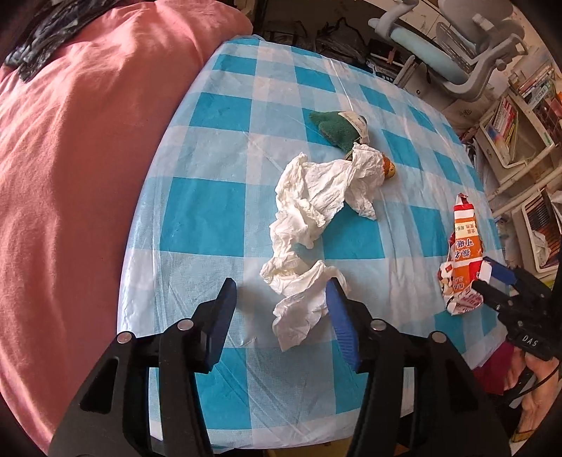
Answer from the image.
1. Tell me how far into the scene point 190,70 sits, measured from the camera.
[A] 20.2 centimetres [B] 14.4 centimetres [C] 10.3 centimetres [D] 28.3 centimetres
[A]
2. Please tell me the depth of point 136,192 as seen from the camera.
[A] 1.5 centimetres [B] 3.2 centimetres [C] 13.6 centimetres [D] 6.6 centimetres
[C]
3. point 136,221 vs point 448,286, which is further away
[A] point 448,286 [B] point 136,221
[A]
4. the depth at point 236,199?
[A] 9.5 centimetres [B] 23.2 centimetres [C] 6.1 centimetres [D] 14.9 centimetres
[D]
